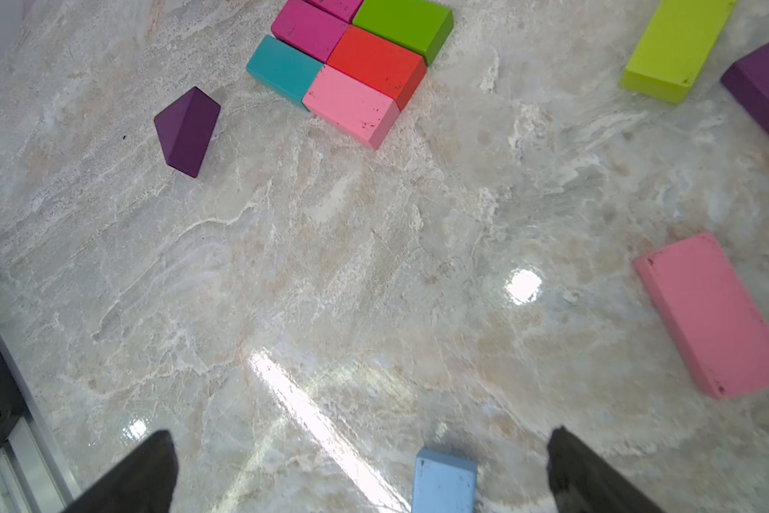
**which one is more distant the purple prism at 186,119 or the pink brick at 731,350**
the purple prism

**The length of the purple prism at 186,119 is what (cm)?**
around 5.7cm

